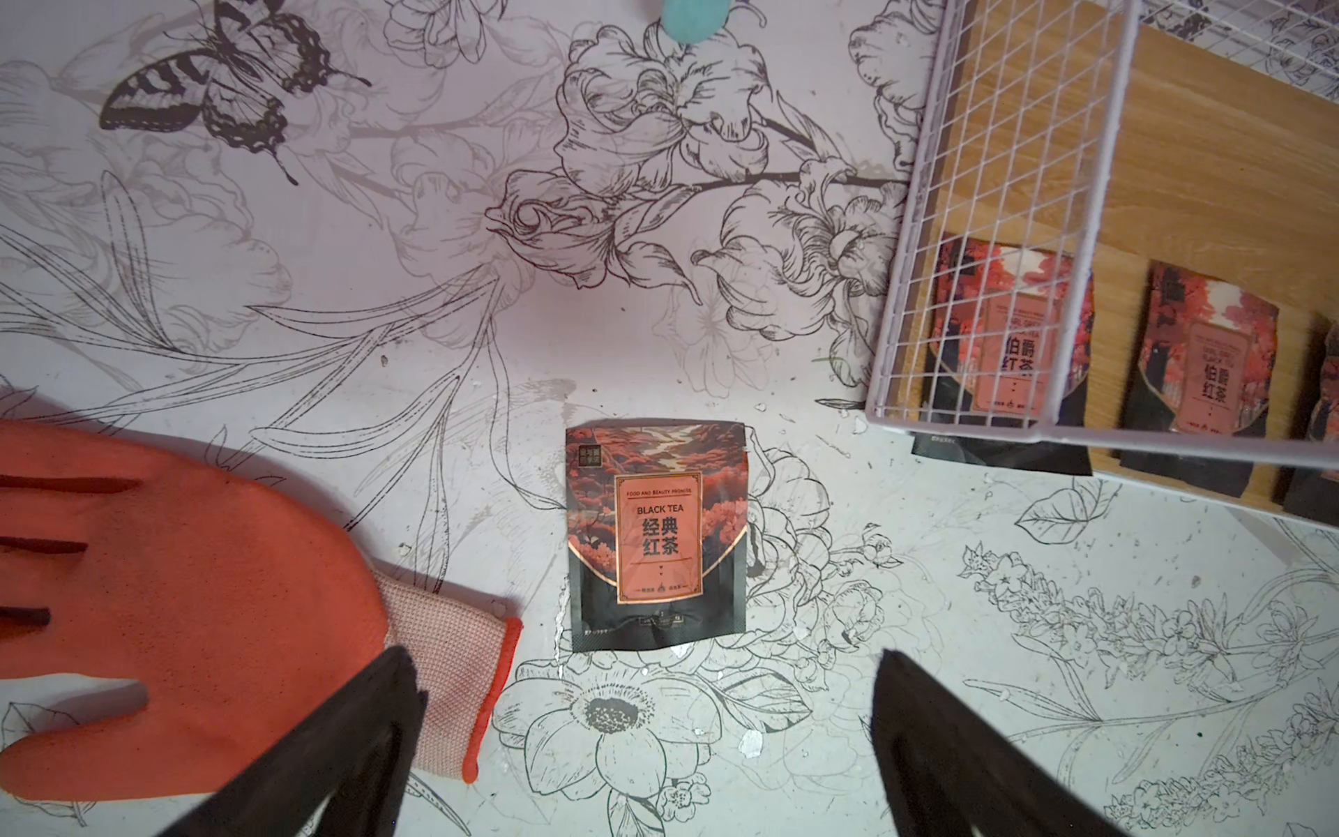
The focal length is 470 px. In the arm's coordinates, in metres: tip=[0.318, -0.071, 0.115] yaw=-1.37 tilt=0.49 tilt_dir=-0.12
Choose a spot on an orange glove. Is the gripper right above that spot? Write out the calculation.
Orange glove: pixel (206, 591)
Going straight down, the gripper lands at: (609, 537)
Error right in the picture ≈ -0.145 m
Error up in the picture ≈ -0.010 m
Picture right, in the arm's axes = (cos(yaw), sin(yaw)) = (cos(-1.37), sin(-1.37)) = (0.199, -0.980)
Picture up, in the arm's axes = (-sin(yaw), cos(yaw)) = (0.980, 0.199)
Move = error right * picture right + error up * picture up = -0.145 * (0.199, -0.980) + (-0.010) * (0.980, 0.199) = (-0.039, 0.140) m
New position = tip + move = (0.318, -0.071) + (-0.039, 0.140) = (0.279, 0.069) m
Distance to move = sqrt((-0.039)^2 + 0.140^2) = 0.145 m
Lined up (within 0.02 m)? 0.145 >= 0.02, so no
